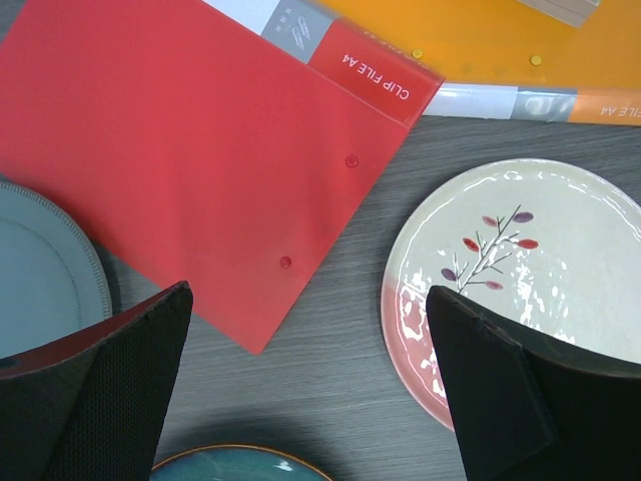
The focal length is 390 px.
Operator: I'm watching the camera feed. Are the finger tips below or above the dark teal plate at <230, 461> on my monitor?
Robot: above
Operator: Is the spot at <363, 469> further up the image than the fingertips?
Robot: no
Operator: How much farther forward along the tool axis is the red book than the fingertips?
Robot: 15.7 cm
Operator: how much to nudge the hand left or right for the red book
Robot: 7.5 cm to the left
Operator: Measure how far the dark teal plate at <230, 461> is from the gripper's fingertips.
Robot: 19.0 cm
